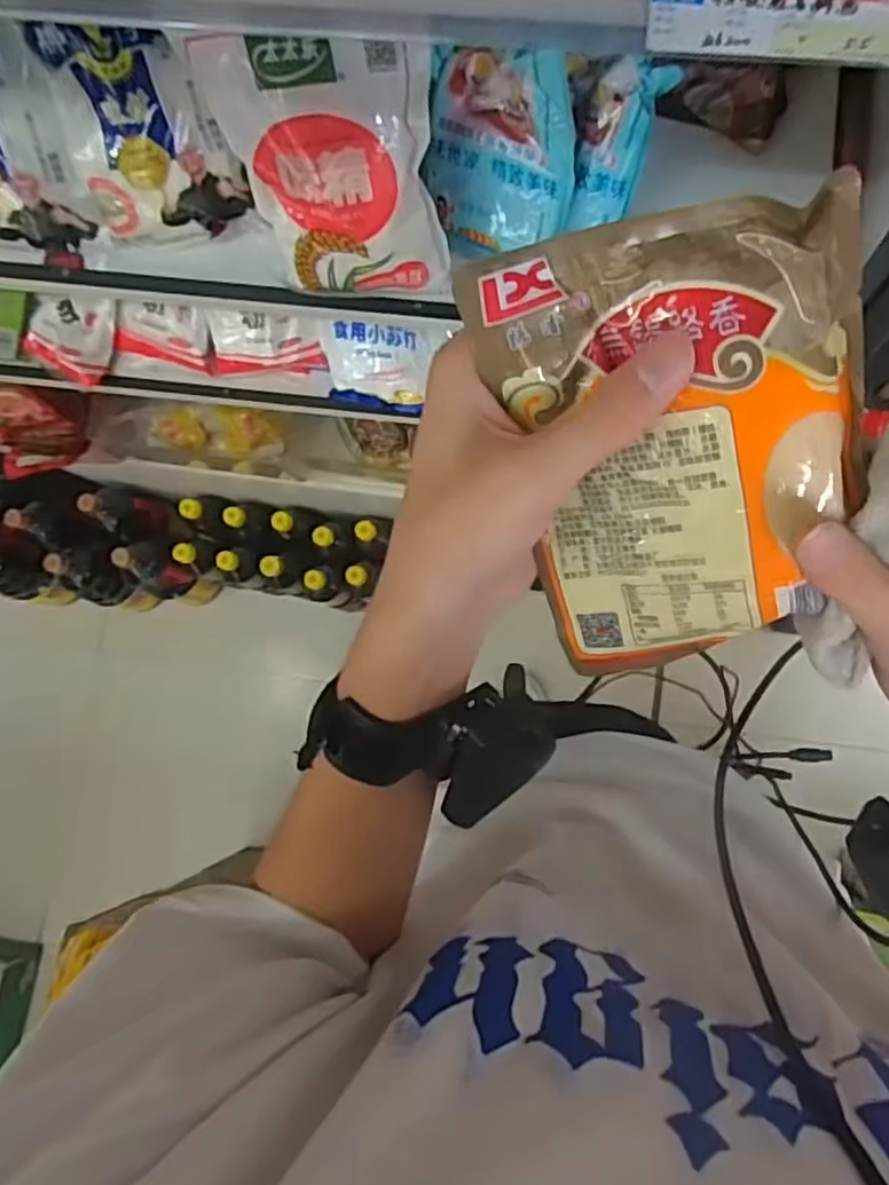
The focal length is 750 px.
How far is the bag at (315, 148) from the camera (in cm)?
50.6
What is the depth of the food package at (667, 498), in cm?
26.4
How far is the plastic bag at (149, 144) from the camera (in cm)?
53.6
